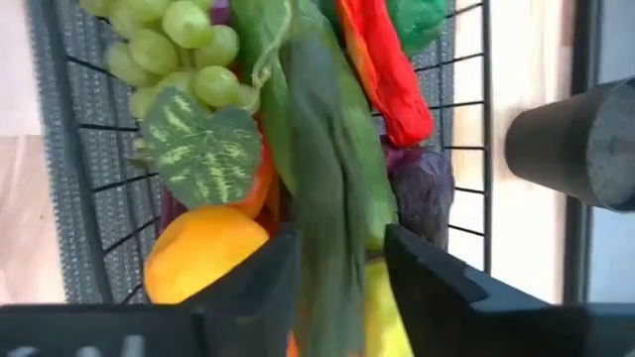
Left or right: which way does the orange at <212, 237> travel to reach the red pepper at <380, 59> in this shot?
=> right
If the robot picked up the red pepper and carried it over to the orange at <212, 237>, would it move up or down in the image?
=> down
